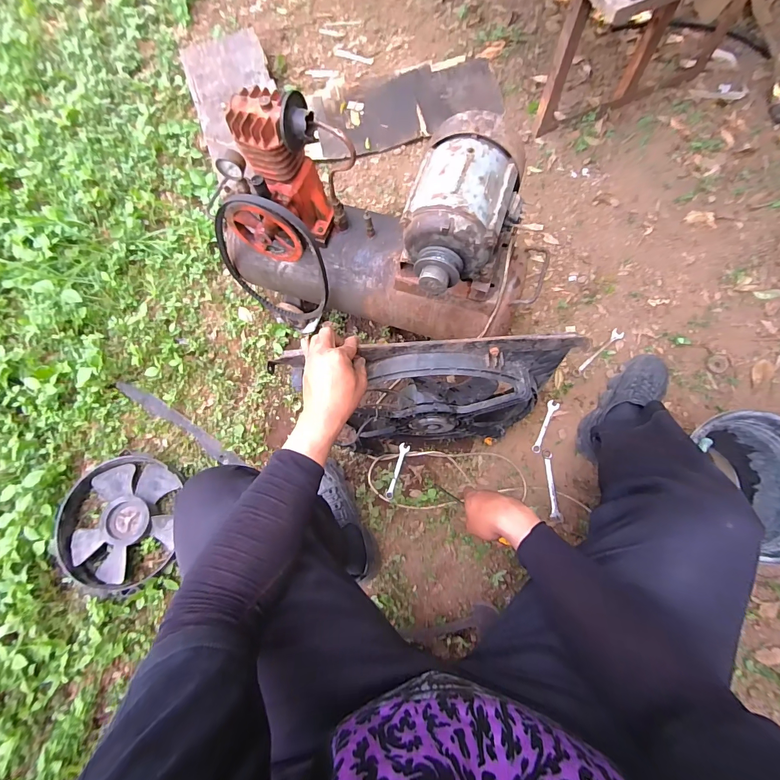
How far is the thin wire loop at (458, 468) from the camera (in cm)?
89.5
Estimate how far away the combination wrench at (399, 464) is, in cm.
90.8
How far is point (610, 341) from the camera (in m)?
0.959
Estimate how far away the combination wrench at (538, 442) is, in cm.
93.7
